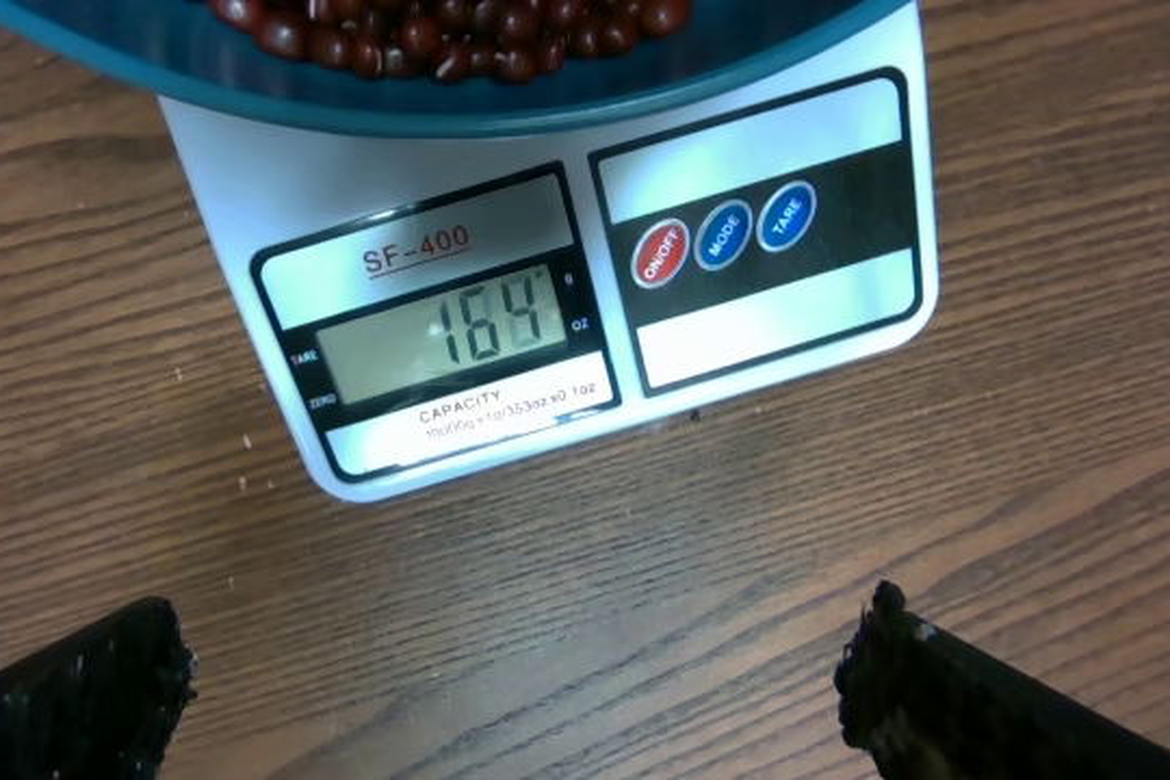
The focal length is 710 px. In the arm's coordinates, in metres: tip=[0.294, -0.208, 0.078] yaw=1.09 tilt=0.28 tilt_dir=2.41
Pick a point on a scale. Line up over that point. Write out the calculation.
Scale: at (768, 326)
Where the gripper would land: (504, 461)
Gap right in the picture ≈ 0.060 m
Gap up in the picture ≈ 0.037 m
Picture right, in the arm's axes = (cos(yaw), sin(yaw)) = (cos(1.09), sin(1.09)) = (0.462, 0.887)
Picture up, in the arm's axes = (-sin(yaw), cos(yaw)) = (-0.887, 0.462)
Move = gap right × picture right + gap up × picture up = 0.060 × (0.462, 0.887) + 0.037 × (-0.887, 0.462) = (-0.005, 0.070) m
Goal = tip + move = (0.294, -0.208) + (-0.005, 0.070) = (0.289, -0.138) m
Length of the move = √((-0.005)² + 0.070²) = 0.070 m
Lined up before the move (within 0.02 m)? 0.070 ≥ 0.02, so no
